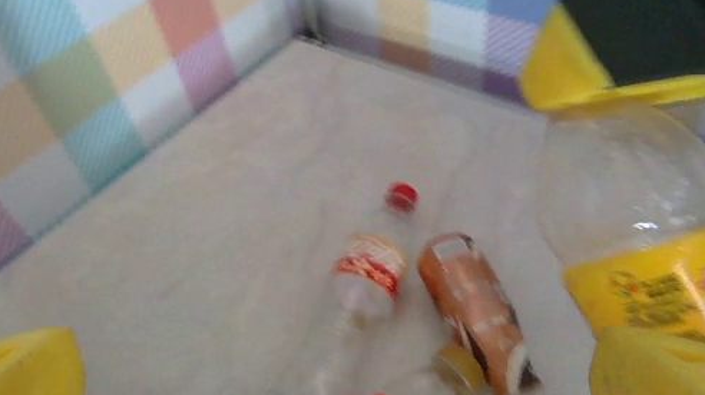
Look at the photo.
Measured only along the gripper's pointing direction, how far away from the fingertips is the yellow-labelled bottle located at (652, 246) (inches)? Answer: About 3.0 in
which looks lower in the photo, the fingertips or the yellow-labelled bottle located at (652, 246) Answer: The fingertips
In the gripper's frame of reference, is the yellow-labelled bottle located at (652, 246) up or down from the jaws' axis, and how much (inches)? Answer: Down by 1.3 in
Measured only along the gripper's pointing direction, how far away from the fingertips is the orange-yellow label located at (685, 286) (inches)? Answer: About 2.5 in
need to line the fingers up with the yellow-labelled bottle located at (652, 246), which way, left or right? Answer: Right
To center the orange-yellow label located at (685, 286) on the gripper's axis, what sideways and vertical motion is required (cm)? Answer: Right by 10.6 cm; down by 4.0 cm
